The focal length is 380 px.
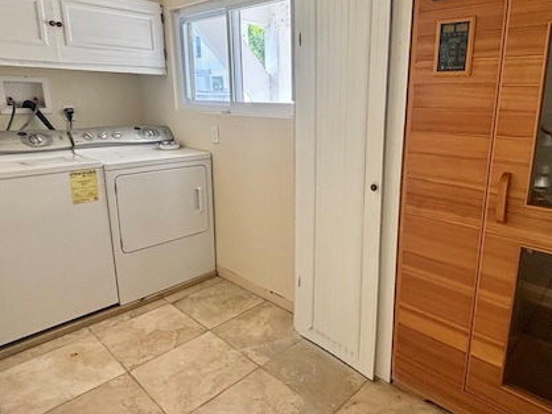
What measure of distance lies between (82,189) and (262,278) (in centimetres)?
127

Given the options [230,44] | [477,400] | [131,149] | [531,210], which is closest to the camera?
[531,210]

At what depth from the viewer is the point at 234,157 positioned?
2707 mm

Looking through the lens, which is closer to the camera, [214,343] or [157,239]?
[214,343]

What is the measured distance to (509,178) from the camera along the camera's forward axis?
1.28 metres

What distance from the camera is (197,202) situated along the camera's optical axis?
2927mm

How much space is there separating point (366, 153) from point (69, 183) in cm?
174

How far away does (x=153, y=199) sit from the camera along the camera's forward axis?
2698mm

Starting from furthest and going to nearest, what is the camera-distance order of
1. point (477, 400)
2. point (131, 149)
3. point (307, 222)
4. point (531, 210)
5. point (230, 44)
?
point (131, 149) → point (230, 44) → point (307, 222) → point (477, 400) → point (531, 210)

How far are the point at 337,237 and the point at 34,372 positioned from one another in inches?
68.2

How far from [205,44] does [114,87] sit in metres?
0.87

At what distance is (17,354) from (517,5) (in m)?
2.97

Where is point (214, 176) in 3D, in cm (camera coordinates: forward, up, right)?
(293, 24, -44)

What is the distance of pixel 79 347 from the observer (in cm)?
241

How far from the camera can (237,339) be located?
237 centimetres

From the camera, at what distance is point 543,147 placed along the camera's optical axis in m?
1.21

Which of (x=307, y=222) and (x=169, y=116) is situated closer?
(x=307, y=222)

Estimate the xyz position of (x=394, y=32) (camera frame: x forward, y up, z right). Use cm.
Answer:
(152, 76, 51)

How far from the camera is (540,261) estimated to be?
1.30 meters

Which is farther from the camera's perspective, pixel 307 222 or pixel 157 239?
pixel 157 239

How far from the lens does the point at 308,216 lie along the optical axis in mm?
2111

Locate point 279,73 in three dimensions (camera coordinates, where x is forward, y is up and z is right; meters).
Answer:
(2.37, 0.86, 0.03)

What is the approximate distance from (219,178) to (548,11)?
7.41 ft
